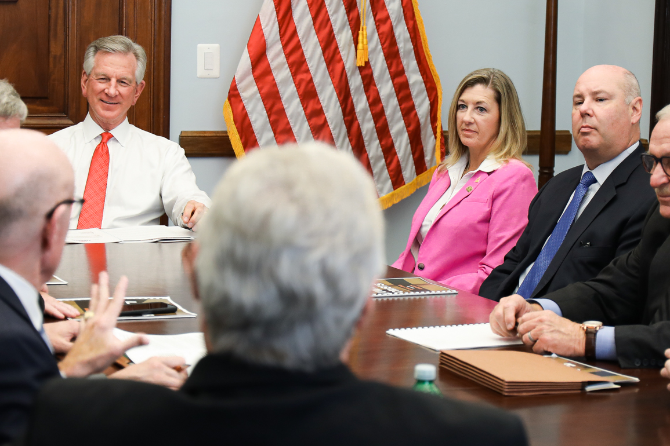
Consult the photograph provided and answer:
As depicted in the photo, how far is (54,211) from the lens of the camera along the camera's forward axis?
159cm

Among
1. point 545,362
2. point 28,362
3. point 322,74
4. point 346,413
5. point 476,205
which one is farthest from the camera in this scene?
point 322,74

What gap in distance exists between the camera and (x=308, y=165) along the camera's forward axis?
1.01 meters

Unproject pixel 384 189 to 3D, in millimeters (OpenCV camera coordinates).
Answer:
(244, -166, 5195)

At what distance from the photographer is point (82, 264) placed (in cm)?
324

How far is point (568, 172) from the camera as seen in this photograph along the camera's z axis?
370 cm

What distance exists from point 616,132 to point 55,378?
2.53 metres

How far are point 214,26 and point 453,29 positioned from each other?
1.23m

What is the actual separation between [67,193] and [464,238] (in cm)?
257

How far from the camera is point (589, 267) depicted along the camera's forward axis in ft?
10.9

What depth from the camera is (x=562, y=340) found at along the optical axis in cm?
233

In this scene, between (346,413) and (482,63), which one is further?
(482,63)

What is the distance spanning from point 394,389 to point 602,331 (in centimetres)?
138

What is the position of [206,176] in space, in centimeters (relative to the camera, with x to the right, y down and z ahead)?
(-61, -22, 505)

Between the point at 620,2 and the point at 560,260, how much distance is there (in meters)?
2.28

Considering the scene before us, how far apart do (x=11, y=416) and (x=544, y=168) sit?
12.9 ft

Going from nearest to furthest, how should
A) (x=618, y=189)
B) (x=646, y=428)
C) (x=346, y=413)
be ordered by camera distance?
(x=346, y=413) < (x=646, y=428) < (x=618, y=189)

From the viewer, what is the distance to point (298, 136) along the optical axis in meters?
5.01

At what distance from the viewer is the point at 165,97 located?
492cm

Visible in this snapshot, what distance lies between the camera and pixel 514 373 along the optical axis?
205 centimetres

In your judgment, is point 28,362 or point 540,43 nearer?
point 28,362

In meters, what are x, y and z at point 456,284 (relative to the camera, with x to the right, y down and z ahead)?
(0.45, 0.23, 3.95)
